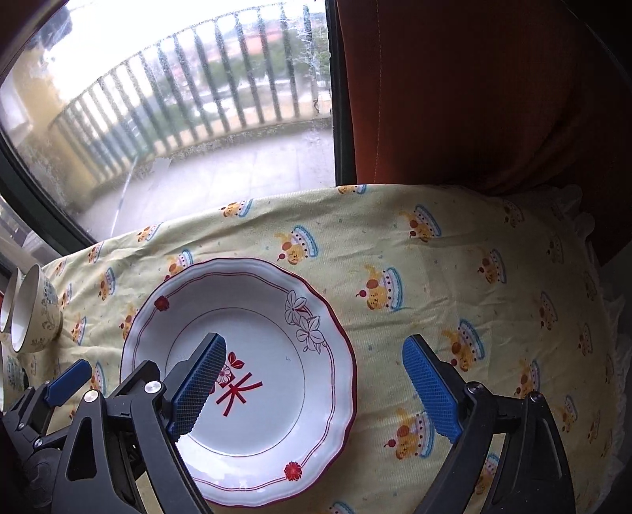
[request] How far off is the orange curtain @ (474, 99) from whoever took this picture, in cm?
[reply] Depth: 13.0 cm.
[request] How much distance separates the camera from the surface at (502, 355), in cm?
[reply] Close to 14.6 cm.
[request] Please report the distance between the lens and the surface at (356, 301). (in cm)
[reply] I'd say 18.3 cm.
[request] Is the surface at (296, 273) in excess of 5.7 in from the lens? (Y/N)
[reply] Y
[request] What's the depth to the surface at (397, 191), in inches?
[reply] Maybe 8.7 in.
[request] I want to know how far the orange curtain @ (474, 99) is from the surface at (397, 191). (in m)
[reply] My estimate is 0.122 m.
